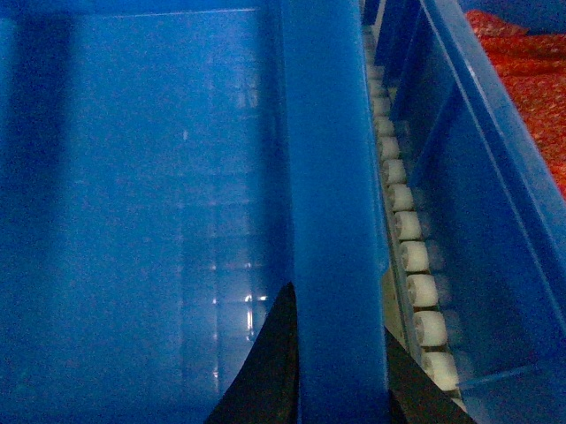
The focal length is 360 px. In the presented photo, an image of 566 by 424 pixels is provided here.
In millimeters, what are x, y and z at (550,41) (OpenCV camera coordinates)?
(267, -184, 366)

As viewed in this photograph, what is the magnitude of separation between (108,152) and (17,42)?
12.1cm

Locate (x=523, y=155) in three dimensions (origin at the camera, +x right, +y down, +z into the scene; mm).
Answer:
(116, -33, 178)

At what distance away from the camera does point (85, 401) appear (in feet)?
0.669

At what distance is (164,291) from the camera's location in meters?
0.219

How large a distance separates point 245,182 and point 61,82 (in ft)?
0.501

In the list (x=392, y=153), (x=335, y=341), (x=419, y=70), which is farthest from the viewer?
(x=392, y=153)

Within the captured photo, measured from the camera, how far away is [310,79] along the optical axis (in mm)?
71

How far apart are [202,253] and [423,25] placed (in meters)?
0.249

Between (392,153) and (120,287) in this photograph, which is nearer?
(120,287)

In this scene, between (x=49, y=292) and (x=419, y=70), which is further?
(x=419, y=70)

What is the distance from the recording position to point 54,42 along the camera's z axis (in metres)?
0.269

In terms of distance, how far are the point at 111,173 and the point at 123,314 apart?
9.5cm

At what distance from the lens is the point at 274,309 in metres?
0.083

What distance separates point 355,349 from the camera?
0.217 ft

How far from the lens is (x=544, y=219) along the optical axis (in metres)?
0.159

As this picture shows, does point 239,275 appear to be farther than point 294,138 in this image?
Yes

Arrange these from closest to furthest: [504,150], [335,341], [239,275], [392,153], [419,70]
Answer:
[335,341] → [504,150] → [239,275] → [419,70] → [392,153]

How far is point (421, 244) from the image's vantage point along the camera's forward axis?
0.355 metres

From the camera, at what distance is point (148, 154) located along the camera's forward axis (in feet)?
0.807

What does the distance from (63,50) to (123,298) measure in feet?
0.631

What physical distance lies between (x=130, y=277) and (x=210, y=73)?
155mm

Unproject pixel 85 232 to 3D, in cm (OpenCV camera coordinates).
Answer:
(-13.3, 0.8, 23.1)
